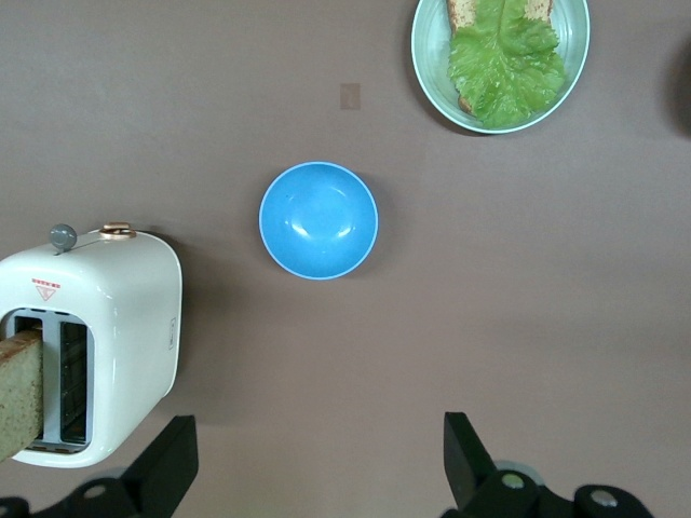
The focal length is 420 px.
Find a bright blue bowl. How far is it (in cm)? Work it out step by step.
Position in the image: (317, 210)
Endpoints: (259, 220), (377, 220)
Span in pixels = 377 - 259 = 118 px
Actual span ≈ 13.4 cm
Depth = focal length × actual span / span in pixels = 420 × 13.4 / 118 = 47.7 cm
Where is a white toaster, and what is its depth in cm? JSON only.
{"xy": [102, 296], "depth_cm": 38.7}
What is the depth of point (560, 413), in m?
0.586
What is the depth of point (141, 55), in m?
0.487
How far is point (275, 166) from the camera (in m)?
0.515
